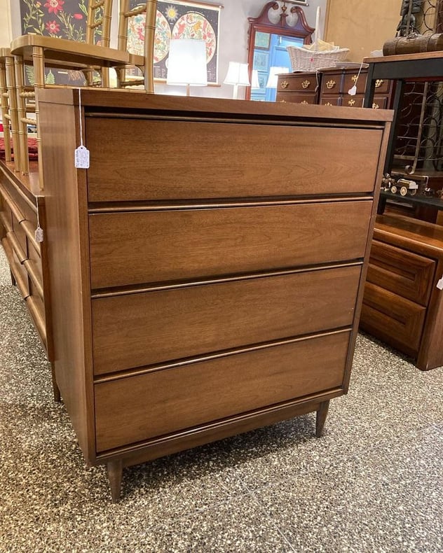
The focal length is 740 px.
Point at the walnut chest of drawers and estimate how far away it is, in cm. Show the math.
Location: (204, 263)
Opposite edges: (114, 498), (263, 103)
Size in pixels = sqrt((263 - 114)^2 + (498 - 103)^2) = 422 px
True size ≈ 120.4 cm
Depth = focal length * true size / size in pixels = 740 * 120.4 / 422 = 211.1 cm
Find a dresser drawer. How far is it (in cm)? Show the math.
Location: (221, 174)
Opposite edges: (92, 159), (376, 159)
Size in pixels = 376 - 92 = 284 px
True size ≈ 77.0 cm
Depth = focal length * true size / size in pixels = 740 * 77.0 / 284 = 200.6 cm
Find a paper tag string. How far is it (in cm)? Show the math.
Location: (81, 148)
Opposite edges: (79, 88), (82, 168)
Size in pixels = sqrt((82 - 79)^2 + (168 - 88)^2) = 80 px
True size ≈ 19.7 cm
Depth = focal length * true size / size in pixels = 740 * 19.7 / 80 = 182.2 cm
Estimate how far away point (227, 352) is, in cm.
222.8
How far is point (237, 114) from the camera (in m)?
2.00
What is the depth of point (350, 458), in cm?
248.8
